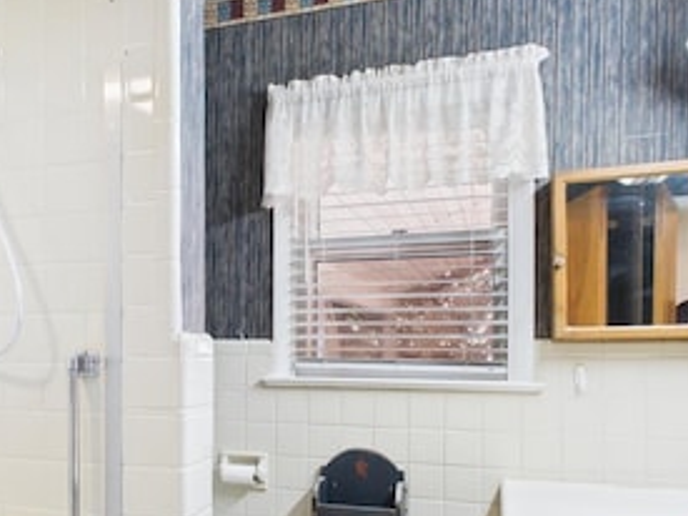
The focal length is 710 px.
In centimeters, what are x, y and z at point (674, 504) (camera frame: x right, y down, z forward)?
(87, 68, 207)

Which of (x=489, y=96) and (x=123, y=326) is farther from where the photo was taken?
(x=489, y=96)

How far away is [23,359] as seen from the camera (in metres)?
1.53

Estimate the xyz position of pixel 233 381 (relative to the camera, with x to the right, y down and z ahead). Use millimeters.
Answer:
(-412, 456, 2554)

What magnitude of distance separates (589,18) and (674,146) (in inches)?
18.6

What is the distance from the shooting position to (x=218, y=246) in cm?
264

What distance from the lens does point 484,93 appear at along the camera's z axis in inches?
95.3

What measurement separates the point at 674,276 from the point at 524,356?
47 centimetres

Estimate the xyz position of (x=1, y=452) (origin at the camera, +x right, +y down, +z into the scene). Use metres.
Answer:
(-0.80, 0.45, 1.53)

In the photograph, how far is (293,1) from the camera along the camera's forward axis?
265 cm

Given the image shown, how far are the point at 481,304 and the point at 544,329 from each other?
21 cm

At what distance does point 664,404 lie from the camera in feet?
7.49

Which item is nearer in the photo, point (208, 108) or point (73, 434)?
point (73, 434)

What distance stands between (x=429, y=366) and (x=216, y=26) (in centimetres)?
149

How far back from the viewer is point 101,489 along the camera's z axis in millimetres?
1473

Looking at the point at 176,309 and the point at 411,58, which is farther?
the point at 411,58

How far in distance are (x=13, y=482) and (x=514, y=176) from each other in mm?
1701

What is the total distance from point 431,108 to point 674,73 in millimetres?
698

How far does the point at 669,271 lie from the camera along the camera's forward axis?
2.25 metres

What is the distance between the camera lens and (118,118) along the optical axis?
153 cm

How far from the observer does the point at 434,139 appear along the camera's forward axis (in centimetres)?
244
